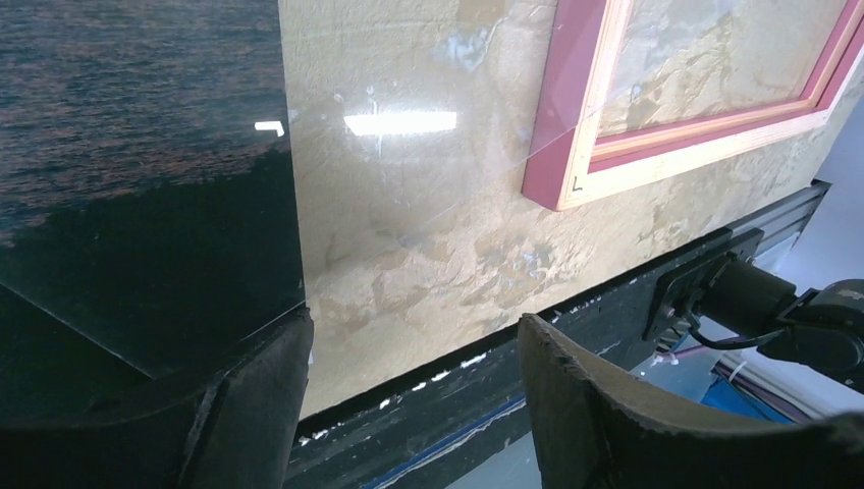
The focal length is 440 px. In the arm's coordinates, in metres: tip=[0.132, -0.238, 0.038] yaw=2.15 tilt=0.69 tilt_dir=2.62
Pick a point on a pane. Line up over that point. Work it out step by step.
Pane: at (718, 56)
Where the gripper would land: (375, 282)
Offset right in the picture: about 0.219 m
Offset up in the picture: about 0.066 m
Picture right, in the arm's axes = (cos(yaw), sin(yaw)) = (cos(2.15), sin(2.15)) = (-0.547, 0.837)
Picture up, in the arm's axes = (-sin(yaw), cos(yaw)) = (-0.837, -0.547)
Move = offset right * picture right + offset up * picture up = 0.219 * (-0.547, 0.837) + 0.066 * (-0.837, -0.547) = (-0.175, 0.147) m
New position = tip + move = (0.132, -0.238) + (-0.175, 0.147) = (-0.043, -0.091) m
Length of the move = sqrt((-0.175)^2 + 0.147^2) = 0.229 m
Lined up already (within 0.02 m)? 0.229 >= 0.02, so no
